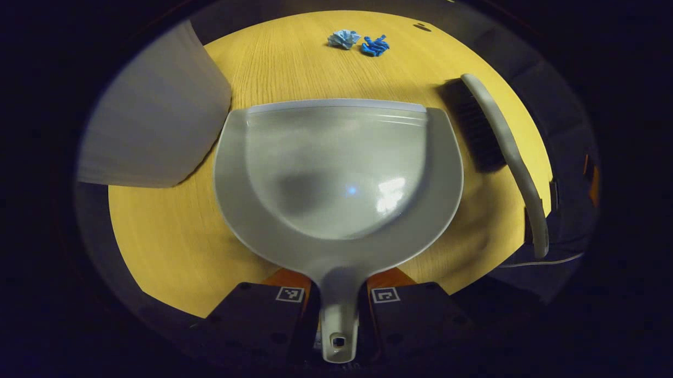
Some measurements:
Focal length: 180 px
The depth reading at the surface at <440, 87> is 18.5 centimeters.
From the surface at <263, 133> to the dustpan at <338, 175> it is 8.9 centimeters.
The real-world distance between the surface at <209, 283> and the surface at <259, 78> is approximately 31.6 centimeters.
